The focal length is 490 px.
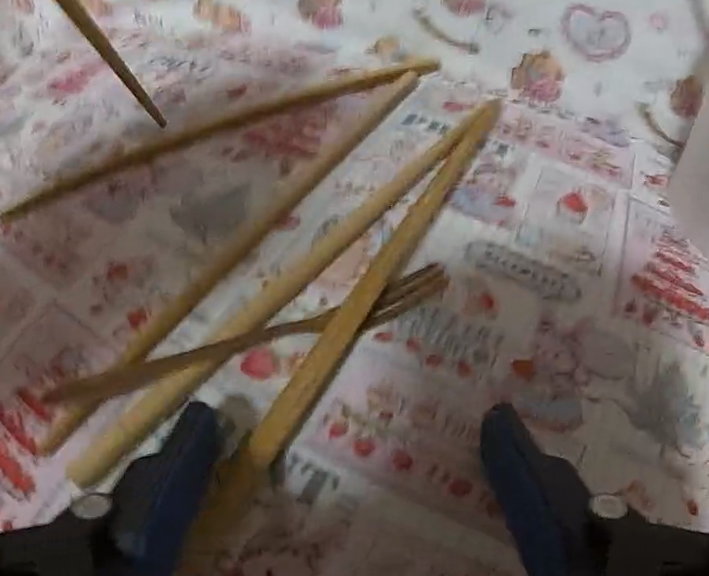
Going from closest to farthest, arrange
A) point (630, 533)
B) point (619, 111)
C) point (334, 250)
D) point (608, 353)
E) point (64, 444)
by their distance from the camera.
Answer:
1. point (630, 533)
2. point (64, 444)
3. point (608, 353)
4. point (334, 250)
5. point (619, 111)

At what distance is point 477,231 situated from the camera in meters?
0.174

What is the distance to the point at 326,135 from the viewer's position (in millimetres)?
209

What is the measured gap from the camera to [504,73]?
237 millimetres

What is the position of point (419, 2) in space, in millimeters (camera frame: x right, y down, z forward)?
(35, -153, 226)

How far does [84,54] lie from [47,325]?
24.6 centimetres

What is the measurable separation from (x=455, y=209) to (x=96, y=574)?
0.164 metres

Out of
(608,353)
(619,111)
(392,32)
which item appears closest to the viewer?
(608,353)

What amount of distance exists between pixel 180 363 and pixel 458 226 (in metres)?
0.108

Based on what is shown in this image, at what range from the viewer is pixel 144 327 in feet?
0.473

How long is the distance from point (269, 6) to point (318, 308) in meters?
0.217

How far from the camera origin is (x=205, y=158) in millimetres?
198

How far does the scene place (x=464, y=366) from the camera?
13.9 cm

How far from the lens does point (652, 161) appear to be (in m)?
0.211

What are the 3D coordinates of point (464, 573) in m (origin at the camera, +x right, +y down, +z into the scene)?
(0.027, 0.070, 0.102)

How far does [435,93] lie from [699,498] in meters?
0.217

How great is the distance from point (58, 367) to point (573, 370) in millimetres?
163

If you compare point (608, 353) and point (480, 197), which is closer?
point (608, 353)

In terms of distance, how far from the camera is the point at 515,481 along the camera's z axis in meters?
0.090

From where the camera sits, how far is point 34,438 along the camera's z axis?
11.8cm

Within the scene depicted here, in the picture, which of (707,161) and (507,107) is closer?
(707,161)

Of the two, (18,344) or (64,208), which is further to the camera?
(64,208)

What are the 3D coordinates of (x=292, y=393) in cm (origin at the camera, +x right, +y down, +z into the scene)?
(-1.7, 2.9, 13.1)
